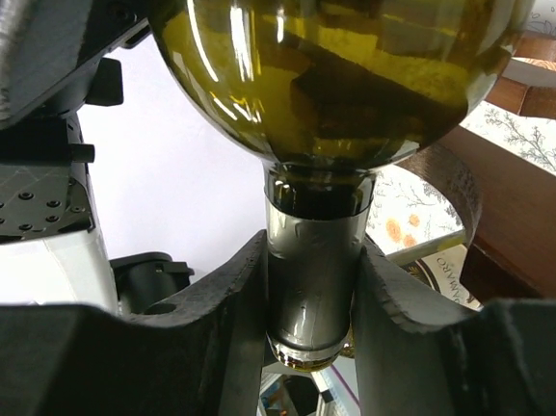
Question: Please estimate the fingertips' distance from the bottle at (328,79). Answer in inches.
Answer: approx 4 inches

Question: The distance from the gripper fingertips to the shoulder at (337,60) is what in inches?
Answer: My estimate: 4 inches.

